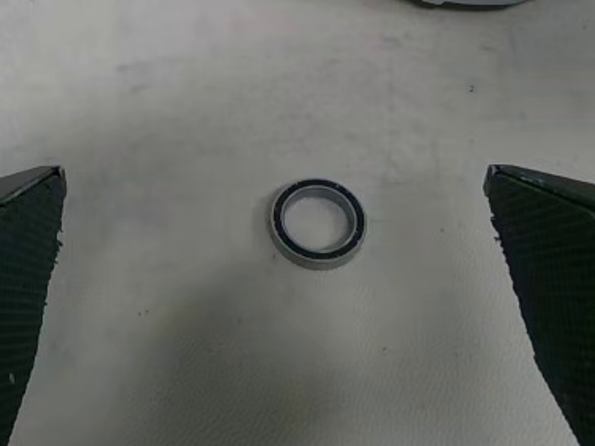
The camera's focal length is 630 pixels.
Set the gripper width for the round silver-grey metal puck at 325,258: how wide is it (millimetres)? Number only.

19

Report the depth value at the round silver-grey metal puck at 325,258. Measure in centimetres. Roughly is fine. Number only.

12

